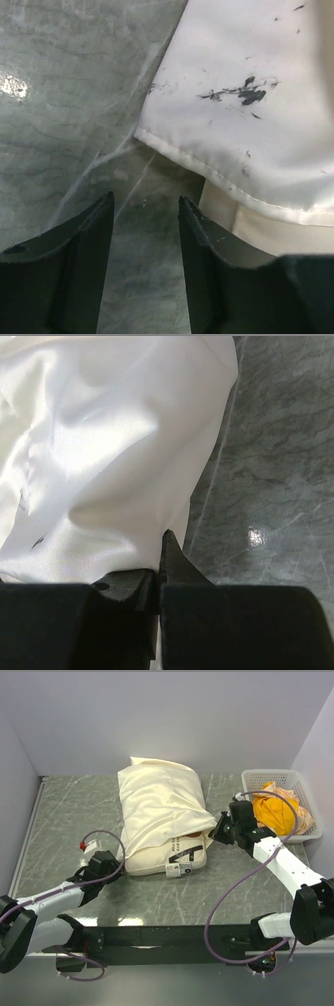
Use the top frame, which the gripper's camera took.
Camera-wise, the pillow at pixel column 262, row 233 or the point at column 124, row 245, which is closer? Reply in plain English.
Between the pillow at pixel column 262, row 233 and the point at column 124, row 245, the one that comes first in depth is the pillow at pixel column 262, row 233.
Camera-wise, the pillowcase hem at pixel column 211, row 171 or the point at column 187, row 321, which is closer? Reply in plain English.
Between the pillowcase hem at pixel column 211, row 171 and the point at column 187, row 321, the one that comes first in depth is the pillowcase hem at pixel column 211, row 171.
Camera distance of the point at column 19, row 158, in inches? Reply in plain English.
The point at column 19, row 158 has a depth from the camera of 5.0 inches.
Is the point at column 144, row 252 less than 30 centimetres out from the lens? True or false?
True
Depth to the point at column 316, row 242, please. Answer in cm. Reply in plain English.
The distance between the lens and the point at column 316, row 242 is 11.7 centimetres.
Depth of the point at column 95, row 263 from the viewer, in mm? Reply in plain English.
The point at column 95, row 263 lies at roughly 110 millimetres from the camera.
